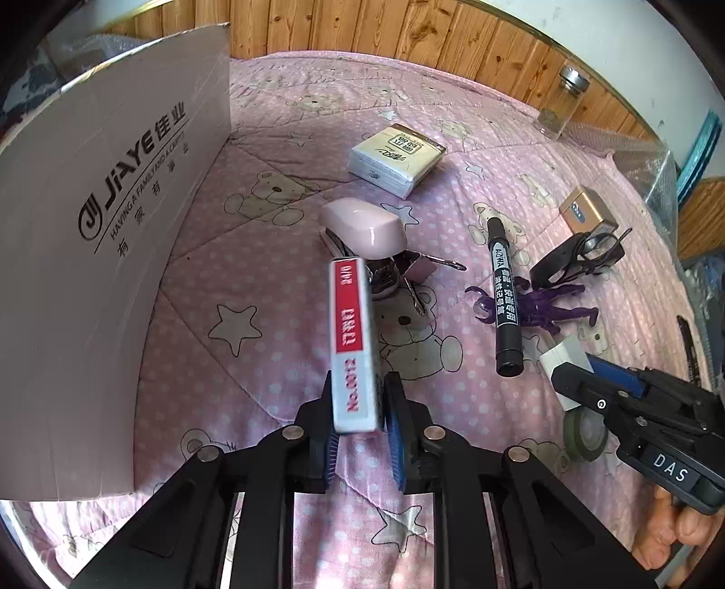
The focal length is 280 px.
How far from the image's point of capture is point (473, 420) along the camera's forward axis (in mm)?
129

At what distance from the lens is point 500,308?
139mm

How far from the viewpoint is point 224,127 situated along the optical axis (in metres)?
0.19

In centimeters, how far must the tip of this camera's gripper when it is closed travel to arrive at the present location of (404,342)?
3.0

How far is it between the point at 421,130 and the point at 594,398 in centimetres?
30.4

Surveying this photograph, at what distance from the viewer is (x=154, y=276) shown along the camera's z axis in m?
0.13

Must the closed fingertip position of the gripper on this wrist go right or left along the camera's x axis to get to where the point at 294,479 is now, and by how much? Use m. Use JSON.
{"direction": "left", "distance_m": 0.019}

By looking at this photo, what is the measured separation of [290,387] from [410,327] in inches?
2.75

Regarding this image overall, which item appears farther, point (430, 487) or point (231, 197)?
point (231, 197)

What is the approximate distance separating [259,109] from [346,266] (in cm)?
27.3

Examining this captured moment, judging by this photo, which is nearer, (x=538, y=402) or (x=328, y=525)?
(x=328, y=525)

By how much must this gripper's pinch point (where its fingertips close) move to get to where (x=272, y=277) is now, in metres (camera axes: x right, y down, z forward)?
(-0.050, -0.051, 0.018)

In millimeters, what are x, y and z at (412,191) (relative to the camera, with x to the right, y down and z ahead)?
(39, -91, 204)

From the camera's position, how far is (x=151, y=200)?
10.9cm

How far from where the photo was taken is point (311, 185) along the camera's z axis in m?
0.19

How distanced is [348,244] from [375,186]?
0.297 ft

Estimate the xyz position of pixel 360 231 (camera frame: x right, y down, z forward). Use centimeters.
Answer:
(-0.1, -3.5, 12.7)

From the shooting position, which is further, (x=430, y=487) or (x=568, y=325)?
(x=568, y=325)

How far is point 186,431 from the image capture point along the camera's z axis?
0.10 m

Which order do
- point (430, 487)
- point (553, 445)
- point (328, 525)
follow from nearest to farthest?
point (430, 487) → point (328, 525) → point (553, 445)

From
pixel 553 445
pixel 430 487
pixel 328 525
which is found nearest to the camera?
pixel 430 487

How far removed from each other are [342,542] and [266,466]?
70 millimetres

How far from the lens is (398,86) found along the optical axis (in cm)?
34.7

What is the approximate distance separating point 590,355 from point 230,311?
22.9 cm

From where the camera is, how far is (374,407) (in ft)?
0.28

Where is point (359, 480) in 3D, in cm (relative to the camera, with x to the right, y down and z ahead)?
(-0.2, 7.8, 10.8)

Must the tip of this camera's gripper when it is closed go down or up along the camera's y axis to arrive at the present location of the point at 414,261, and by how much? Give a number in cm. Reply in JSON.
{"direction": "up", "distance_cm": 5.8}
